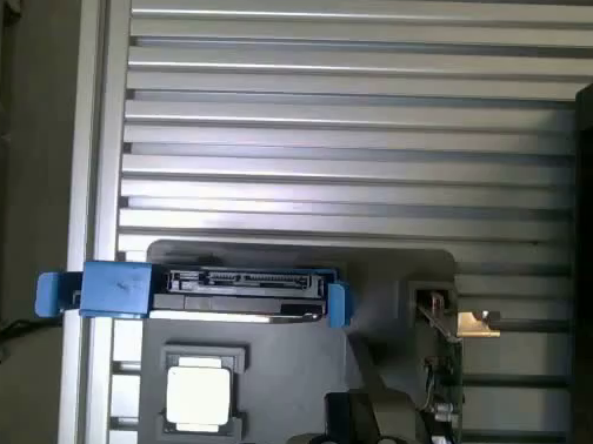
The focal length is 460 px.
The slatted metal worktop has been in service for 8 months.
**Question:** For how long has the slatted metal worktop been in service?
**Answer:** 8 months.

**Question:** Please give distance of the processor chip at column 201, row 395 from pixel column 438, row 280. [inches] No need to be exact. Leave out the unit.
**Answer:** 7

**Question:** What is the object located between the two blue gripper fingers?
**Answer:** It appears to be a drive with a black connector along its edge.

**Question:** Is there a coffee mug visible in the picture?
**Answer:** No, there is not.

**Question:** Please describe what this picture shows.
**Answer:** The picture shows a robot's blue gripper fingers around a drive with a black connector, above a dark grey moulded tray holding a bright square chip, on a slatted metal worktop.

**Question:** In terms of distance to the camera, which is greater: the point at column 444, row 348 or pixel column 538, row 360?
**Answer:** pixel column 538, row 360

